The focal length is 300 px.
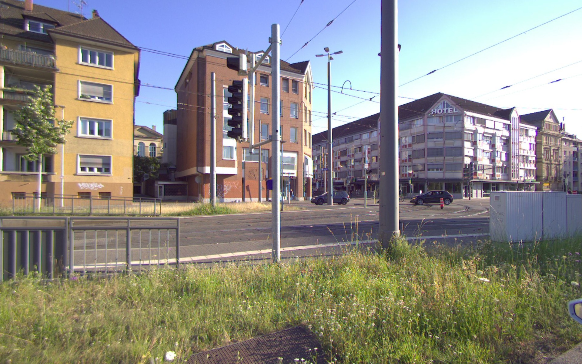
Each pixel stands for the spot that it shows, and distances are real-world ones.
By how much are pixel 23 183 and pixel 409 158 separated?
61453 millimetres

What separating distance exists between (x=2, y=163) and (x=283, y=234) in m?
31.7

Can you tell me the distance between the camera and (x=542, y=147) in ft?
252

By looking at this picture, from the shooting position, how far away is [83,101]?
27.8 meters

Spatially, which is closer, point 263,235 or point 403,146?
point 263,235

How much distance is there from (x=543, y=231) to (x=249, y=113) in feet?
23.6

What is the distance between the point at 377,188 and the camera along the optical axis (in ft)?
19.6

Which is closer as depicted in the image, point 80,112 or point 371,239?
point 371,239

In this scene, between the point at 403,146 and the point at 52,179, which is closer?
the point at 52,179

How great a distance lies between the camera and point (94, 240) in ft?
26.1

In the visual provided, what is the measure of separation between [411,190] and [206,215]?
56544 mm

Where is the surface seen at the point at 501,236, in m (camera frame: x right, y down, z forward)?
(4.36, 1.05, 6.25)

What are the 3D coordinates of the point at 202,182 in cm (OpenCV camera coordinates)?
(-1058, -24, 3464)

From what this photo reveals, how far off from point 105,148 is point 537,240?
107 feet

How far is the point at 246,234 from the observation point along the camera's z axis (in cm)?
893

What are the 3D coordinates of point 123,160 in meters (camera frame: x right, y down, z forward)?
(-16.72, -2.22, 29.40)

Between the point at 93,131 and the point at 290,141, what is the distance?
22.2 m

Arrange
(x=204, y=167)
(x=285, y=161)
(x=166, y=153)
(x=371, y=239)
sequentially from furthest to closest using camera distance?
(x=166, y=153) > (x=285, y=161) > (x=204, y=167) > (x=371, y=239)

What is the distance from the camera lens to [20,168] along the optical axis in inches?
1144

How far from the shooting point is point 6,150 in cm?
2704

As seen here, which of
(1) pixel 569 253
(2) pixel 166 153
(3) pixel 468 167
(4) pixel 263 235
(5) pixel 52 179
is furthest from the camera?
(2) pixel 166 153

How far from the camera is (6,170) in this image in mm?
25114

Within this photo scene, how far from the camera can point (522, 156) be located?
70860mm
